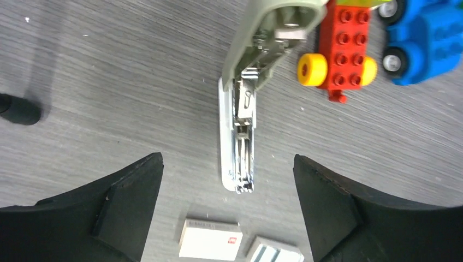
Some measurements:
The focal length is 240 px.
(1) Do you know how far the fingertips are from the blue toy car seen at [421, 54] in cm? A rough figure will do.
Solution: 19 cm.
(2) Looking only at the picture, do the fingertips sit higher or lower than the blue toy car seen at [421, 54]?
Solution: Lower.
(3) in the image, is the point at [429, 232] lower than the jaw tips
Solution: Yes.
